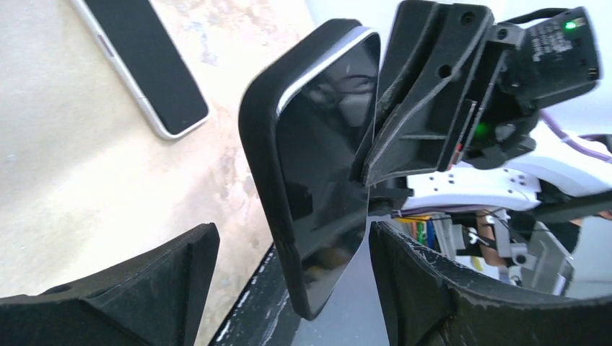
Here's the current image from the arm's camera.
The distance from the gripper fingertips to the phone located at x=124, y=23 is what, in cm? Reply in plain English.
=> From the fingertips, the distance to the phone located at x=124, y=23 comes to 26.8 cm.
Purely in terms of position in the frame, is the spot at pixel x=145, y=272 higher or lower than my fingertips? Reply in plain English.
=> In the frame, the spot at pixel x=145, y=272 appears lower than the fingertips.
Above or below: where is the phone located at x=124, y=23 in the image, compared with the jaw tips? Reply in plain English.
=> In the image, the phone located at x=124, y=23 is above the jaw tips.
